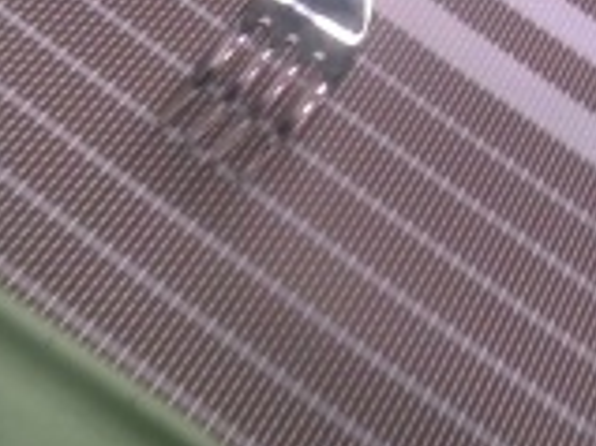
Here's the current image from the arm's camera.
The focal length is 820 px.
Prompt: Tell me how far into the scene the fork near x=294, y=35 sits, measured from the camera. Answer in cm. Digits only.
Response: 16.2

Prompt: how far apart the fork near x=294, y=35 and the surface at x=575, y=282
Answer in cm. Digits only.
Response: 7.4

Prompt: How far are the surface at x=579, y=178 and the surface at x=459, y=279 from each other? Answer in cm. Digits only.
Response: 3.6

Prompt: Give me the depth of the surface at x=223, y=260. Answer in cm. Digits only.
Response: 14.6

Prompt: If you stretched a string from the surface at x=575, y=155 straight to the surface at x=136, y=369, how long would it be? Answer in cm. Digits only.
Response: 9.9

